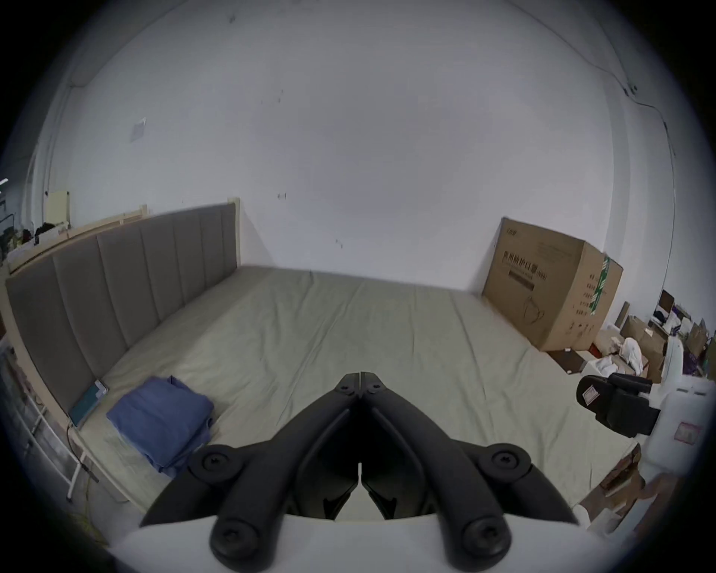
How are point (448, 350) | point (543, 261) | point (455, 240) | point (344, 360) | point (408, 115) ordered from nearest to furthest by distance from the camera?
point (344, 360), point (448, 350), point (543, 261), point (408, 115), point (455, 240)

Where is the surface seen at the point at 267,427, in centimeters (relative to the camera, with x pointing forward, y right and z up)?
(33.0, -17.7, -27.2)

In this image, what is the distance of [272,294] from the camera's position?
2.766ft

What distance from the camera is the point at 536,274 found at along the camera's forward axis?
760 millimetres

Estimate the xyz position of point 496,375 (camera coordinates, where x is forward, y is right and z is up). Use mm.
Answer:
(526, 426, -271)

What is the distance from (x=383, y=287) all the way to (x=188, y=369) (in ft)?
2.922

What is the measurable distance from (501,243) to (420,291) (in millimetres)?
599

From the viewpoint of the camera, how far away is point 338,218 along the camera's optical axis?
105.8cm

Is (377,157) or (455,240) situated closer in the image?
(377,157)

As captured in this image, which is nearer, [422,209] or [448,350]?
[448,350]

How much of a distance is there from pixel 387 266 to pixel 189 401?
1055mm

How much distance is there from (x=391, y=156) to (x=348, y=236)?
0.478 m

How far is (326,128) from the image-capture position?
86.6 centimetres

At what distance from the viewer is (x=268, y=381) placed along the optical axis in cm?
43.9

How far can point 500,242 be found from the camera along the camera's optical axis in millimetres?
1064

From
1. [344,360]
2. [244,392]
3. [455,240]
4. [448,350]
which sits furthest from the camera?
[455,240]

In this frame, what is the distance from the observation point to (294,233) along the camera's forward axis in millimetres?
1087

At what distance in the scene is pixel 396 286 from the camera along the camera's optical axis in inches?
43.64

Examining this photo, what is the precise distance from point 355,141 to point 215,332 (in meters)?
1.025

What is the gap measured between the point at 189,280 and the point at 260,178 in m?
0.642

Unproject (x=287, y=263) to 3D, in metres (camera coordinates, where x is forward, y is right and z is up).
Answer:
(1.152, -0.401, 0.138)

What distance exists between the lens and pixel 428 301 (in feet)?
3.198

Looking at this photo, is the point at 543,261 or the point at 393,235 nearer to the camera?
the point at 543,261
